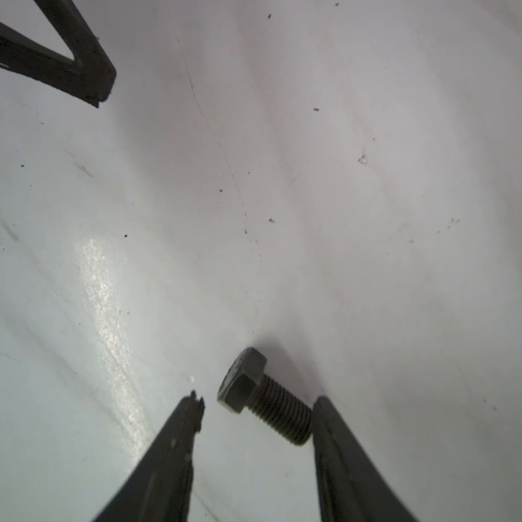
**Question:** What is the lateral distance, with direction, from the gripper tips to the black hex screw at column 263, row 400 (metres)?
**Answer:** right: 0.006

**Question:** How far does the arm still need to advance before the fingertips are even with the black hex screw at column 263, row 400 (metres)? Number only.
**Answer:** 0.019

